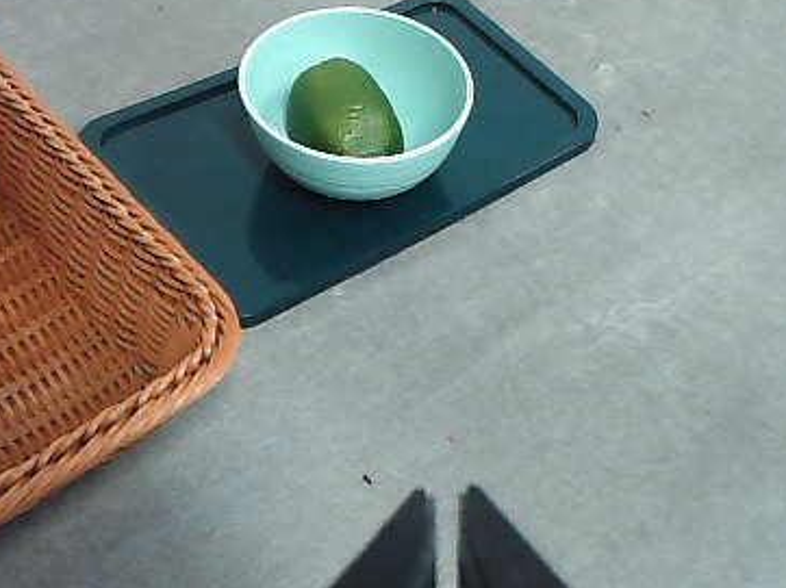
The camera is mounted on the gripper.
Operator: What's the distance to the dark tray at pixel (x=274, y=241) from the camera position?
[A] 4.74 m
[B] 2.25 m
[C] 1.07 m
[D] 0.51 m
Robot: [D] 0.51 m
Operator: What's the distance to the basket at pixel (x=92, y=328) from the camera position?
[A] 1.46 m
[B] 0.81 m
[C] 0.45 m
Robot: [C] 0.45 m
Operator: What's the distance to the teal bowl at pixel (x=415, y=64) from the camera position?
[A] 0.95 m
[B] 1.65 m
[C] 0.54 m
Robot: [C] 0.54 m
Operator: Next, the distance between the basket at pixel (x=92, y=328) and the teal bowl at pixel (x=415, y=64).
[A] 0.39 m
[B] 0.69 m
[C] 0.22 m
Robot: [C] 0.22 m
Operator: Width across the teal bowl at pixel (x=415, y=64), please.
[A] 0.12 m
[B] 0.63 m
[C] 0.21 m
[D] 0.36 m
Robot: [A] 0.12 m
